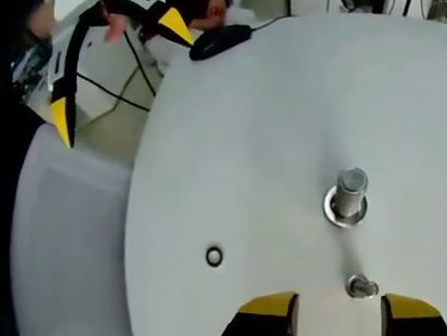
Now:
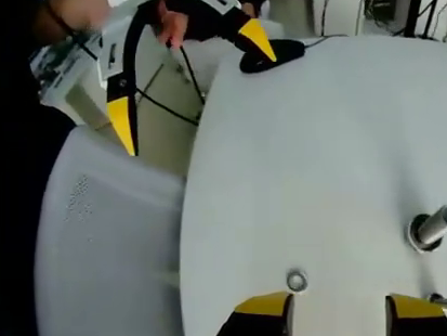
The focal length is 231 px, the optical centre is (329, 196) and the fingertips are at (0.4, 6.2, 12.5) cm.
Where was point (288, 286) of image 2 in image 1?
[207, 262]
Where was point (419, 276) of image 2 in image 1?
[341, 256]
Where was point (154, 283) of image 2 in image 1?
[104, 264]
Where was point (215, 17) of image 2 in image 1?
[143, 13]
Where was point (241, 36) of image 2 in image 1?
[162, 25]
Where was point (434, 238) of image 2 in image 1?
[354, 210]
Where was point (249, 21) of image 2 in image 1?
[168, 11]
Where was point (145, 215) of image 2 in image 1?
[97, 200]
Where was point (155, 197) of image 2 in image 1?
[109, 183]
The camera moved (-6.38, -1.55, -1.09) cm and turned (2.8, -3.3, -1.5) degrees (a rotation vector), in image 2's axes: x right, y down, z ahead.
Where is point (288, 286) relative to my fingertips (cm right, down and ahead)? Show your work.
Same point in image 1: (207, 262)
Lens distortion: too large to triangulate
Estimated depth ≈ 19.5 cm
Right of the camera ≈ -3.8 cm
Down from the camera ≈ 8.1 cm
From the fingertips = (right, down, depth) − fingertips = (-3.8, 8.1, 19.5) − (0.4, 6.2, 12.5) = (-4.2, 1.9, 7.0) cm
Between the fingers? no
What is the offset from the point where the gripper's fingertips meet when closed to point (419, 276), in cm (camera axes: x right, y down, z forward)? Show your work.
Same point in image 1: (341, 256)
Lens distortion: too large to triangulate
Estimated depth ≈ 19.5 cm
Right of the camera ≈ 8.4 cm
Down from the camera ≈ 7.5 cm
From the fingertips = (right, down, depth) − fingertips = (8.4, 7.5, 19.5) − (0.4, 6.2, 12.5) = (8.0, 1.3, 7.0) cm
Between the fingers? no
